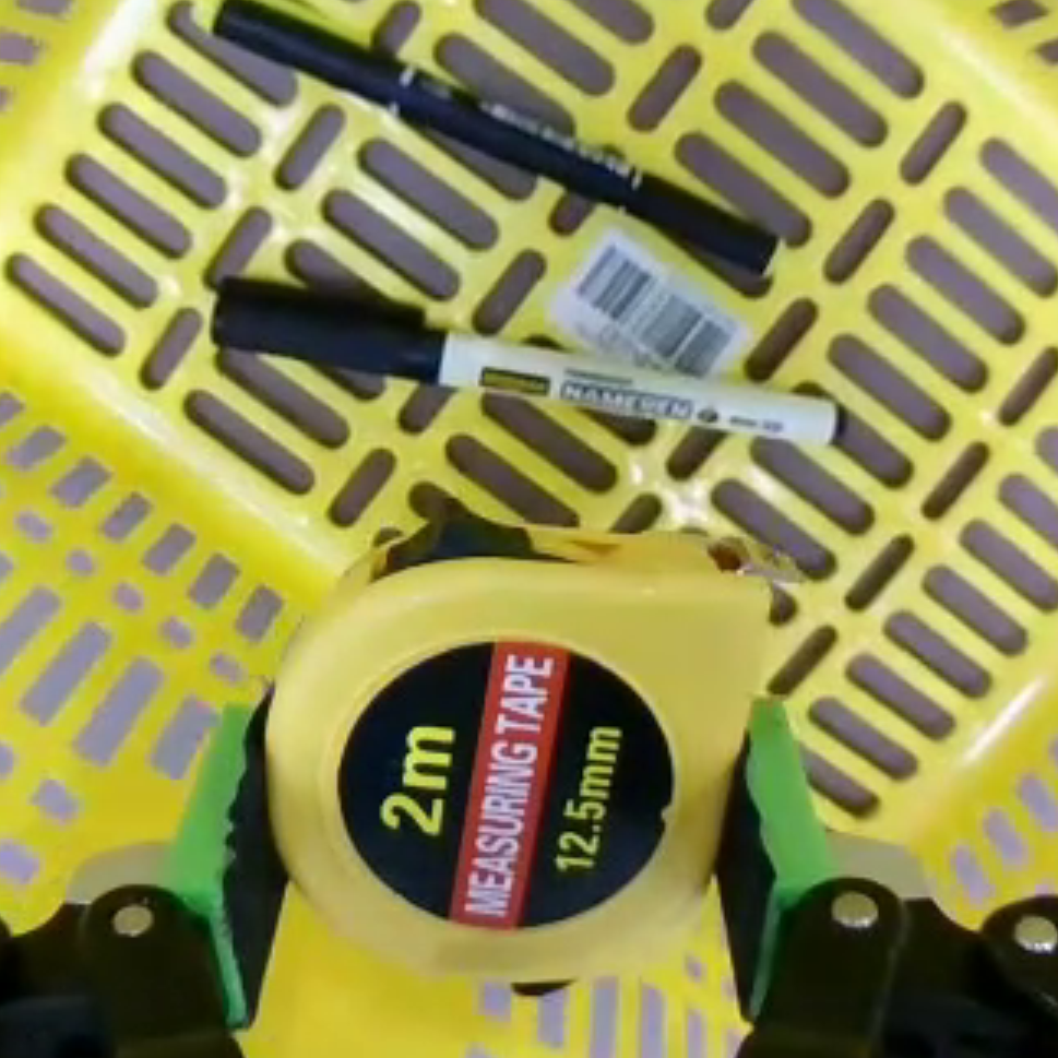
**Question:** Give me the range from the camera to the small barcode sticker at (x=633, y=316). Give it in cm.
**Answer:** I'd say 25.5 cm.

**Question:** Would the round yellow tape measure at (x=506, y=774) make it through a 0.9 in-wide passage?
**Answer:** No.

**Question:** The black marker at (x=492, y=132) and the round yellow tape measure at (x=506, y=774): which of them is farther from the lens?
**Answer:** The black marker lies farther out.

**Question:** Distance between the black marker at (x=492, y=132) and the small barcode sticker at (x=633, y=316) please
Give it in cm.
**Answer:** Roughly 5.0 cm in a straight line.

